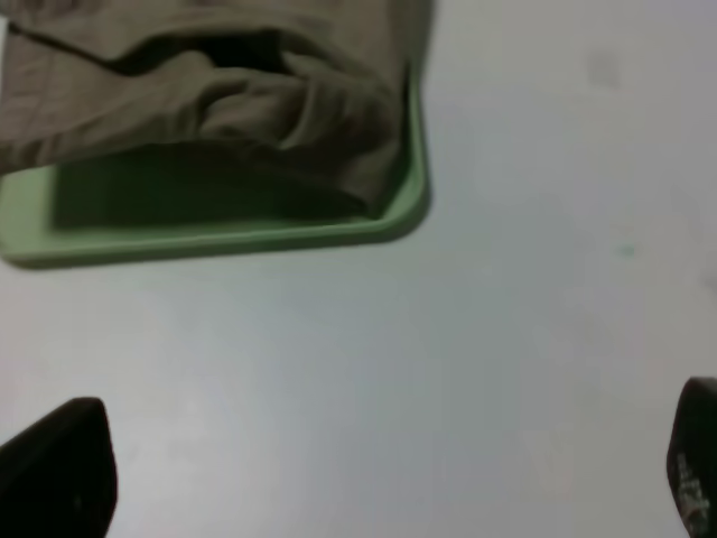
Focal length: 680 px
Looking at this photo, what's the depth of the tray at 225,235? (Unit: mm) 371 mm.
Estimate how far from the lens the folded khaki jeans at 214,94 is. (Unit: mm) 310 mm.
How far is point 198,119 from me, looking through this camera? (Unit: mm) 309 mm.
